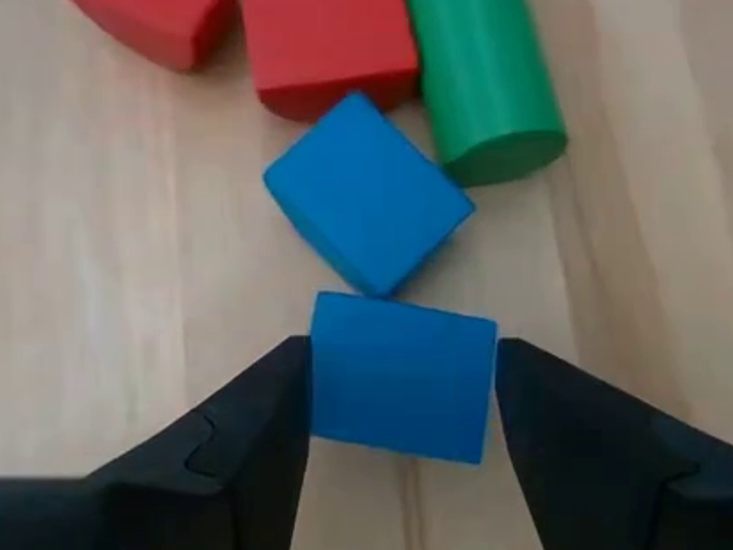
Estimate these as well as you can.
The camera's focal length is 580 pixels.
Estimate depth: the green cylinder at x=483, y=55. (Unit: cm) It's 12.4 centimeters away.
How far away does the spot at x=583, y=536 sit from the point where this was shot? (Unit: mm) Maybe 76 millimeters.
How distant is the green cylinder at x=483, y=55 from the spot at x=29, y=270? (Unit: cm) roughly 11.6 centimeters
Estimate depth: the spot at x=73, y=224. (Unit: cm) Roughly 13.7 centimeters.
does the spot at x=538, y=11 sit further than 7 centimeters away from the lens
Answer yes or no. yes
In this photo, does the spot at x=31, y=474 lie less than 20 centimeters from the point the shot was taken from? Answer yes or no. yes
